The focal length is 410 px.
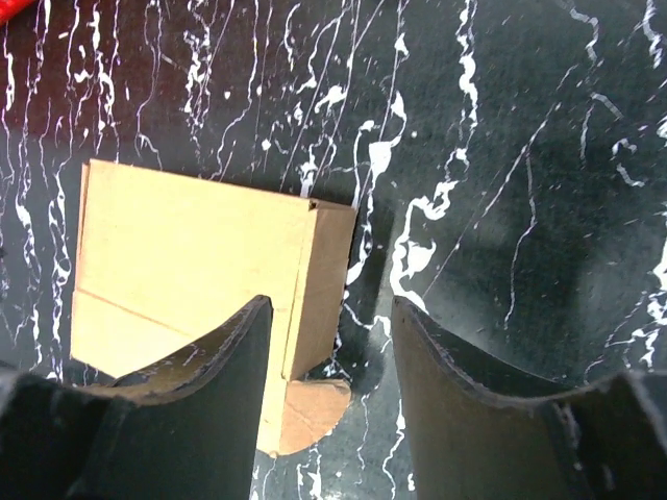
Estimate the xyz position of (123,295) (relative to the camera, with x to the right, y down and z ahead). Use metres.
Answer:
(-0.137, 0.026, 0.260)

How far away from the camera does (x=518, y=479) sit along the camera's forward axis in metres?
0.055

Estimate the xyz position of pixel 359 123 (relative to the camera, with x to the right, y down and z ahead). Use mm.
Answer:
(13, -77, 240)

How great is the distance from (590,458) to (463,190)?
19.0 centimetres

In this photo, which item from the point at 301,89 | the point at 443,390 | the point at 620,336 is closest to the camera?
the point at 443,390

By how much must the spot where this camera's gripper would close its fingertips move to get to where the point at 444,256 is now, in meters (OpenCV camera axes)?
(0.060, -0.018, 0.074)

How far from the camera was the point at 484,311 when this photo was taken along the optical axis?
216mm

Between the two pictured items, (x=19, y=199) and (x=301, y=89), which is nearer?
(x=301, y=89)

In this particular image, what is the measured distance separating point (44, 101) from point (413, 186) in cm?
35.7

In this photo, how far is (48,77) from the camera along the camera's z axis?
1.199ft

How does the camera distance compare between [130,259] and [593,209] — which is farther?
[130,259]

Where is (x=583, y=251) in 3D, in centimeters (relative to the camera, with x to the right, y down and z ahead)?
(11.8, -0.1, 19.5)

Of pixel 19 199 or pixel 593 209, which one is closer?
pixel 593 209

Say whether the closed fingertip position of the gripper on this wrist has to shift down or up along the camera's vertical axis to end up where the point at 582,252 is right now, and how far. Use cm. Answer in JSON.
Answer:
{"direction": "up", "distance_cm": 2.0}

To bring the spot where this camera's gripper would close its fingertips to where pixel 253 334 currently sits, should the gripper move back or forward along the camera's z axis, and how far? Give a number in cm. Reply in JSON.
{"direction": "back", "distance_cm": 3.5}

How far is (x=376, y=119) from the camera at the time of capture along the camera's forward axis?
0.235 m

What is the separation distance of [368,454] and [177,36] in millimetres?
318

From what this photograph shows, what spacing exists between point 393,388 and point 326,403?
44 millimetres

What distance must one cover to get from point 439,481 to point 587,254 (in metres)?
0.155

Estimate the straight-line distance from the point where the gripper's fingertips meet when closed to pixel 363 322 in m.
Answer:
0.102

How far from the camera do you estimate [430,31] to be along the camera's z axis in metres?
0.219

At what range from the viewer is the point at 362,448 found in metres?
0.252

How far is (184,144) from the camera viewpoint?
299 millimetres

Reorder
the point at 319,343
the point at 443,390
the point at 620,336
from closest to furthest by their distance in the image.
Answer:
the point at 443,390, the point at 620,336, the point at 319,343

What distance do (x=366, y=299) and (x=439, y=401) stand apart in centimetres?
16.2

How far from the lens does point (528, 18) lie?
7.82 inches

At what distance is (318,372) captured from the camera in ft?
0.859
